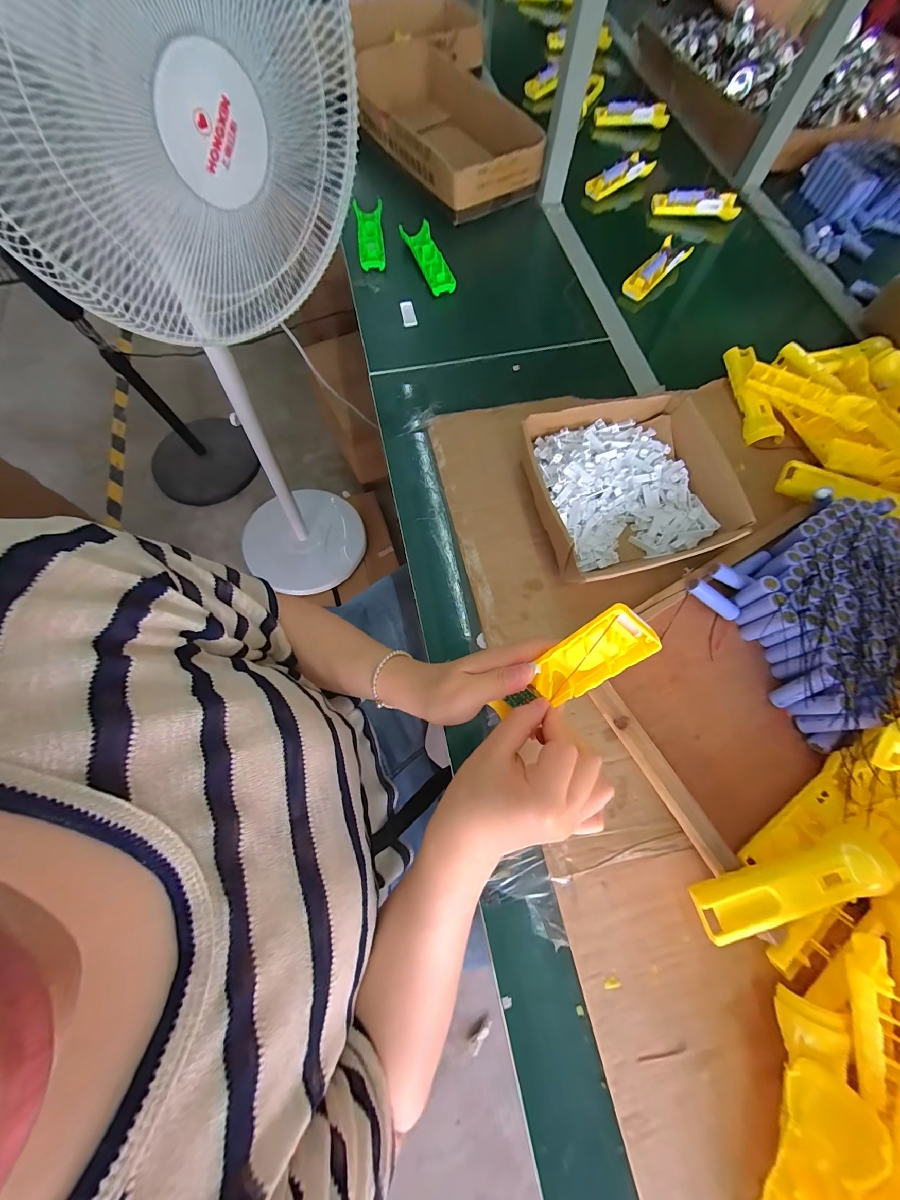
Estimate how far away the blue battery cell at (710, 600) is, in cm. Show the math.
Endpoints: (691, 585), (737, 619)
Actual span ~ 6.5 cm
Span in pixels = sqrt((737 - 691)**2 + (619 - 585)**2) = 57 px
Focal length ~ 380 px
Depth = focal length * actual span / span in pixels = 380 * 6.5 / 57 = 43.3 cm
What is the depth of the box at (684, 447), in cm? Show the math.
Endpoints: (538, 513), (729, 460)
Actual span ~ 25.2 cm
Span in pixels = sqrt((729 - 538)**2 + (513 - 460)**2) = 198 px
Depth = focal length * actual span / span in pixels = 380 * 25.2 / 198 = 48.4 cm
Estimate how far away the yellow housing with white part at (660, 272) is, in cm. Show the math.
Endpoints: (689, 245), (632, 302)
Actual span ~ 14.5 cm
Span in pixels = sqrt((689 - 632)**2 + (302 - 245)**2) = 81 px
Depth = focal length * actual span / span in pixels = 380 * 14.5 / 81 = 68.0 cm
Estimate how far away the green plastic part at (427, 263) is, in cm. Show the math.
Endpoints: (402, 225), (436, 298)
Actual span ~ 14.1 cm
Span in pixels = sqrt((436 - 402)**2 + (298 - 225)**2) = 81 px
Depth = focal length * actual span / span in pixels = 380 * 14.1 / 81 = 66.1 cm
